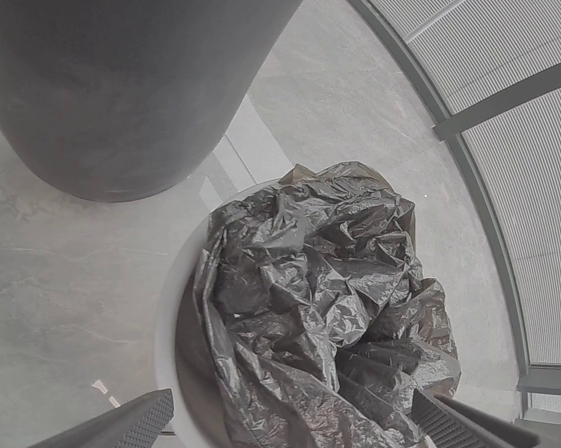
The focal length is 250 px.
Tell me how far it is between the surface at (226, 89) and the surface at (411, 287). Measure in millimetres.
233 millimetres
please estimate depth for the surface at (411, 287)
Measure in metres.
0.181 metres
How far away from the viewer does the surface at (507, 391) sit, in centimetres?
76.9 centimetres
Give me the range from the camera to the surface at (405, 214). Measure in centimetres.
18.3 centimetres
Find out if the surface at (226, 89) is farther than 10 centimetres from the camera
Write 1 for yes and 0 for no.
1
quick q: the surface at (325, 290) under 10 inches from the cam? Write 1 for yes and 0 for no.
1
